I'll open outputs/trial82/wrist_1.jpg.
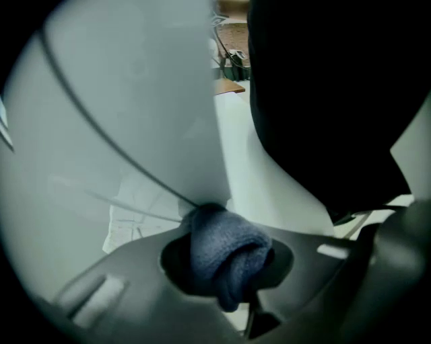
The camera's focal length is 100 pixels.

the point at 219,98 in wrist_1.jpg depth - 50.3 cm
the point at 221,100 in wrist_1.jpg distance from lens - 48.3 cm
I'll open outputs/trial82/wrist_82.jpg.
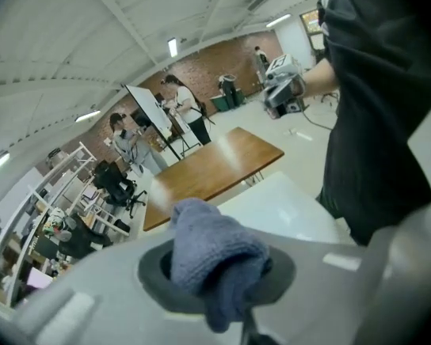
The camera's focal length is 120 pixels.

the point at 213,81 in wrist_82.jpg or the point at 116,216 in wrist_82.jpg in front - the point at 116,216 in wrist_82.jpg
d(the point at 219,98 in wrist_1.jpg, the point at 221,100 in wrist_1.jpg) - 3.7 cm
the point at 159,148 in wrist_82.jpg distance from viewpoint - 393.1 cm
